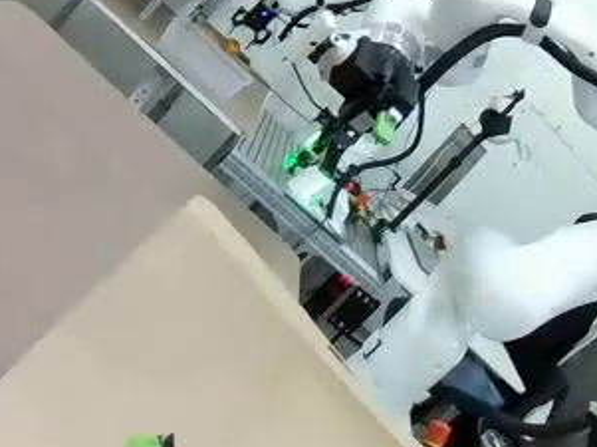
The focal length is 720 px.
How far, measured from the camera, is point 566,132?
3.029 m

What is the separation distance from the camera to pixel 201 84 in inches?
76.89

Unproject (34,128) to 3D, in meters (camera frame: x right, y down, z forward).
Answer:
(-0.280, -0.102, 0.727)

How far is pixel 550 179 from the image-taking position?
10.176 feet

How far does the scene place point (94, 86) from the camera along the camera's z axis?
3.180ft

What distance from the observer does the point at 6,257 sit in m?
0.526

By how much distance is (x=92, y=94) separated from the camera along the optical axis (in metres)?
0.936

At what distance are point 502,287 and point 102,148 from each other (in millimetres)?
527

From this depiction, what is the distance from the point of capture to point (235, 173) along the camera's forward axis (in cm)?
199.9

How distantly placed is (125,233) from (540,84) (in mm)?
2647

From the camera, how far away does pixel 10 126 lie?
694 millimetres

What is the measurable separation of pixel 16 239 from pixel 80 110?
35.2cm

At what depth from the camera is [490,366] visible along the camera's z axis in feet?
7.590

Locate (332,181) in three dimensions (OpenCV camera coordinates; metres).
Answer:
(0.103, -0.129, 2.213)

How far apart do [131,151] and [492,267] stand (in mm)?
485

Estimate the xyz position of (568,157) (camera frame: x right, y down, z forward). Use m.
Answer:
(1.204, -0.301, 3.063)
